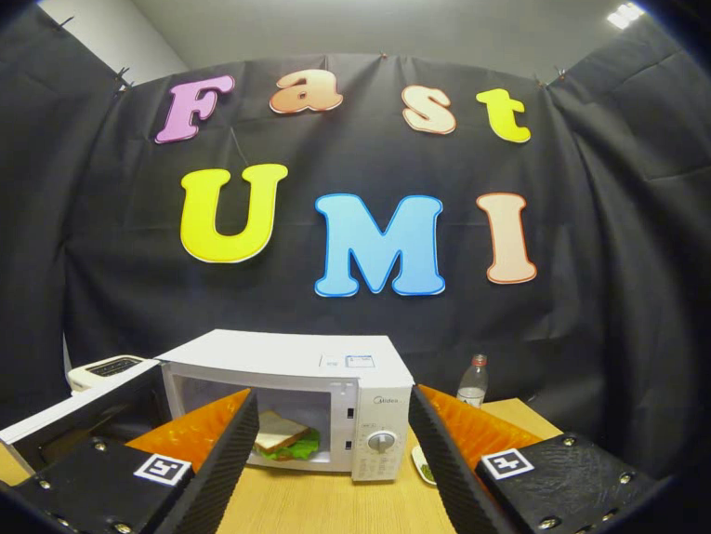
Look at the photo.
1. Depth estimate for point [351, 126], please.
81.2 cm.
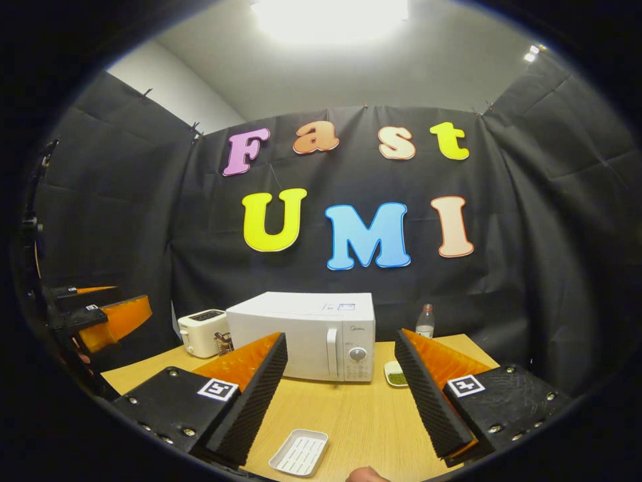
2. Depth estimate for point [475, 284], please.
71.9 cm.
